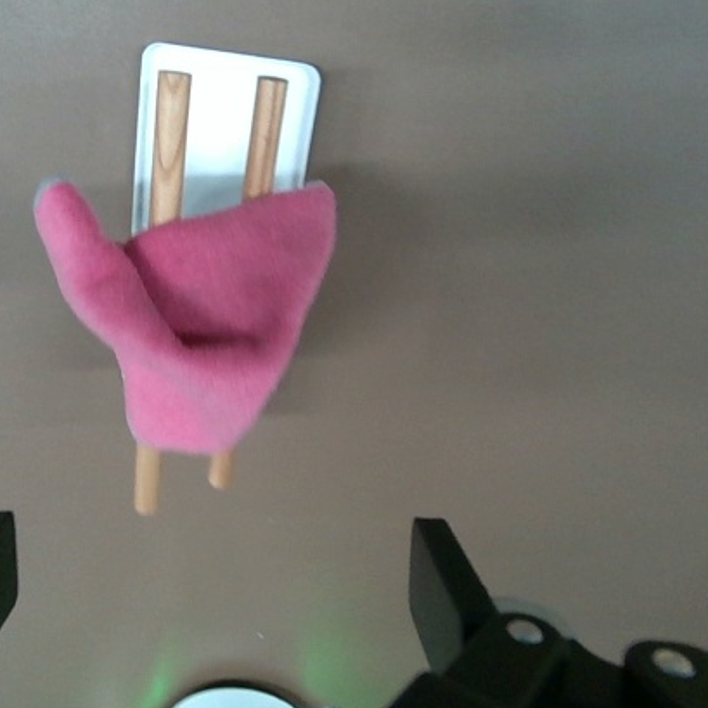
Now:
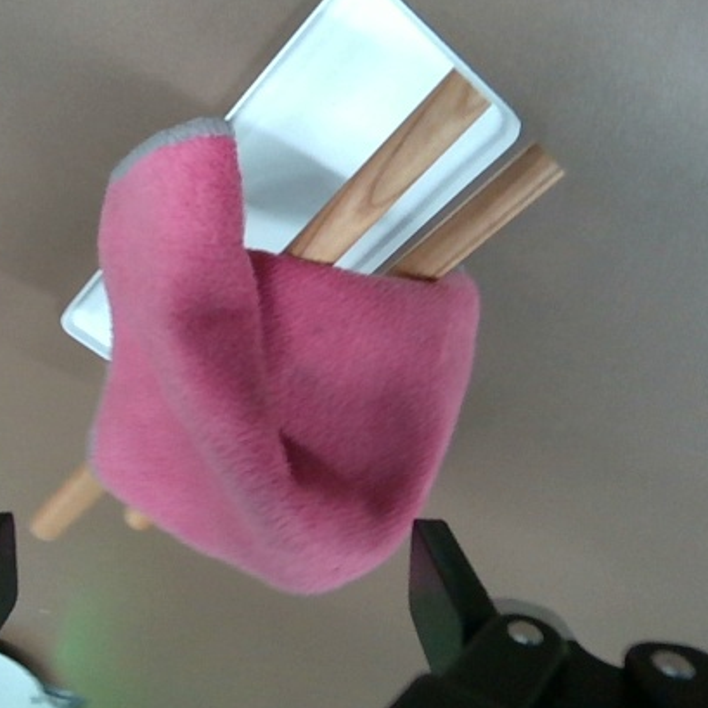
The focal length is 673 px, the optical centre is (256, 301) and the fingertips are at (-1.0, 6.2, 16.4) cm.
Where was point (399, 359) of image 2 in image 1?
[242, 251]
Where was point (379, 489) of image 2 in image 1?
[261, 333]
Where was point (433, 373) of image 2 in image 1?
[271, 247]
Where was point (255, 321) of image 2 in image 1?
[129, 273]
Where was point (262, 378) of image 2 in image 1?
[146, 301]
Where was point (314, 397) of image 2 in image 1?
[200, 300]
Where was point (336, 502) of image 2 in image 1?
[221, 348]
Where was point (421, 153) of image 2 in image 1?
[166, 123]
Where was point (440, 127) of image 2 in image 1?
[170, 105]
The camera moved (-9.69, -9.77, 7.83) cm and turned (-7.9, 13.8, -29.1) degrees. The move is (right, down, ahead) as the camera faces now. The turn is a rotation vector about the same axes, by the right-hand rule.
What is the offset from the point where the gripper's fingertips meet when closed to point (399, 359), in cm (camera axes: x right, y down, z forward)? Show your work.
Match in image 1: (242, 251)
Lens distortion: small
With the camera's turn undone = (242, 251) rotated by (7.9, -13.8, 29.1) degrees = (133, 115)
Shift in x = 133 - 399 = -266 px
Pixels from centre = 133 - 256 = -123 px
Depth = (focal length · move right - pixels from centre · move ahead) / shift = (673 · (-9.69) - (-123) · 7.83) / (-266) = (-6521.37 - (-963.09)) / (-266) = -5558.28 / (-266) = 20.9 cm
Right of the camera = (x - centre x) · depth / focal length = (399 - 256) · 20.9 / 673 = 4.4 cm
Down from the camera = (y - centre y) · depth / focal length = (359 - 301) · 20.9 / 673 = 1.8 cm
Offset = (right, down, depth) - fingertips = (4.4, 1.8, 20.9) - (-1.0, 6.2, 16.4) = (5.4, -4.4, 4.5) cm
Is that point where the fingertips would close? no
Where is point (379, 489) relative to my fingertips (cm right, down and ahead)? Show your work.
Match in image 1: (261, 333)
Lens distortion: small
With the camera's turn undone = (261, 333) rotated by (7.9, -13.8, 29.1) degrees = (109, 200)
Shift in y = 200 - 489 = -289 px
Pixels from centre = 200 - 301 = -101 px
Depth = (focal length · move down - pixels from centre · move ahead) / shift = (673 · (-9.77) - (-101) · 7.83) / (-289) = (-6575.21 - (-790.83)) / (-289) = -5784.38 / (-289) = 20.0 cm
Right of the camera = (x - centre x) · depth / focal length = (379 - 256) · 20.0 / 673 = 3.7 cm
Down from the camera = (y - centre y) · depth / focal length = (489 - 301) · 20.0 / 673 = 5.6 cm
Offset = (right, down, depth) - fingertips = (3.7, 5.6, 20.0) - (-1.0, 6.2, 16.4) = (4.7, -0.6, 3.6) cm
Is that point where the fingertips would close? no
